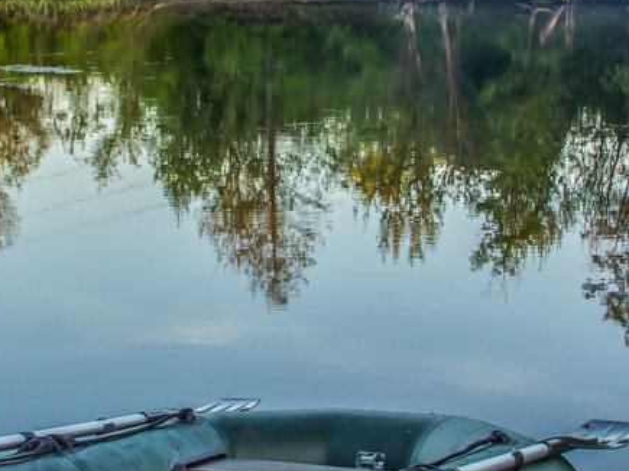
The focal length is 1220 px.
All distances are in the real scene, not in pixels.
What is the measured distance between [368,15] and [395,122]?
84.6ft

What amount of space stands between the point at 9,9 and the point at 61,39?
59.6ft

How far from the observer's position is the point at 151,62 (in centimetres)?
2267

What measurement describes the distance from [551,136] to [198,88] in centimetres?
612

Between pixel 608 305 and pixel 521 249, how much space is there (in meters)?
1.47

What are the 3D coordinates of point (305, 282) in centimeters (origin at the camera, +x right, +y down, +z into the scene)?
(-7, 31, 810)

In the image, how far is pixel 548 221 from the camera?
10.1m

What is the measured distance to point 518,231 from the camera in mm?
9693

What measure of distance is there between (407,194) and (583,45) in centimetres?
1746

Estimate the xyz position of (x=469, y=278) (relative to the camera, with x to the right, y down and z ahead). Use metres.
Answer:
(1.01, 0.28, 8.33)

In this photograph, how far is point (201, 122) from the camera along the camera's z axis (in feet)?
49.5

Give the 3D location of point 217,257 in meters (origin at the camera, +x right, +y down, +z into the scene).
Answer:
(-0.69, 0.16, 8.66)

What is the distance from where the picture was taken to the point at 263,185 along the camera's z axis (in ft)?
36.8

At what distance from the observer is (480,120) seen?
50.8 feet

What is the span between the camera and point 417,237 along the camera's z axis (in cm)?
940

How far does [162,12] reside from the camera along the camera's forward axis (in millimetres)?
43821

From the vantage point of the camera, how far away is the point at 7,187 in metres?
10.9
